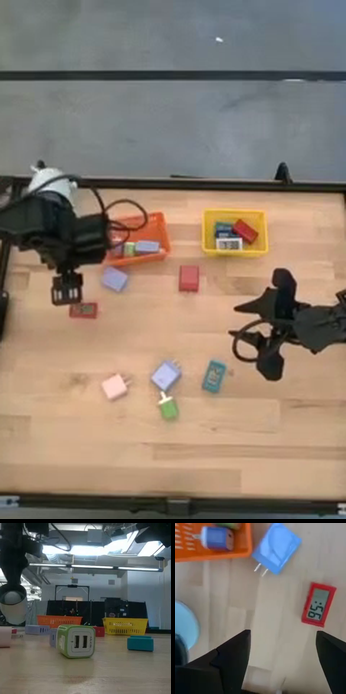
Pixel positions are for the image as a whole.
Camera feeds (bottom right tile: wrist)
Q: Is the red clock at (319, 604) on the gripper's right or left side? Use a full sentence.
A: In the photo, the red clock at (319, 604) is found to the right of the gripper.
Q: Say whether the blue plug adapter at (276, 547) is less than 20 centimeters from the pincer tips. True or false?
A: true
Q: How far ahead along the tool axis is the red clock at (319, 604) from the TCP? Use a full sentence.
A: Projected onto the approach axis, the distance from the fingertips to the red clock at (319, 604) comes to 4.6 inches.
